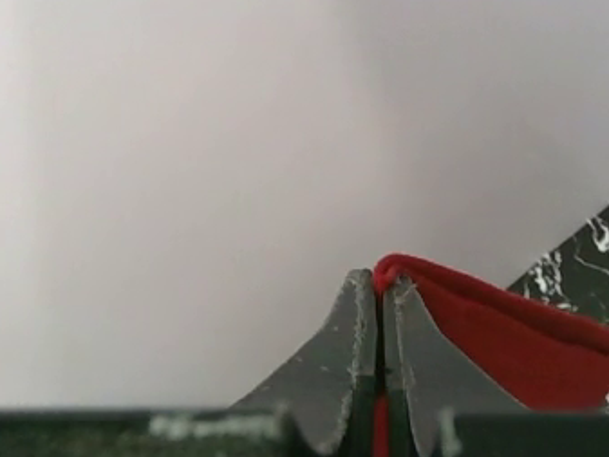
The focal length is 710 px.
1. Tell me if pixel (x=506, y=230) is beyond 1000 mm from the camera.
No
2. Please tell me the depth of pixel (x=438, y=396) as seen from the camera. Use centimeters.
8.3 cm
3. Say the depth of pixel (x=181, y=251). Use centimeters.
75.1 cm
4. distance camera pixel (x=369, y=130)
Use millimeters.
702 mm
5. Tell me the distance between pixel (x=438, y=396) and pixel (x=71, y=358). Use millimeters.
786 mm
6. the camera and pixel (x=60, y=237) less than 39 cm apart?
No
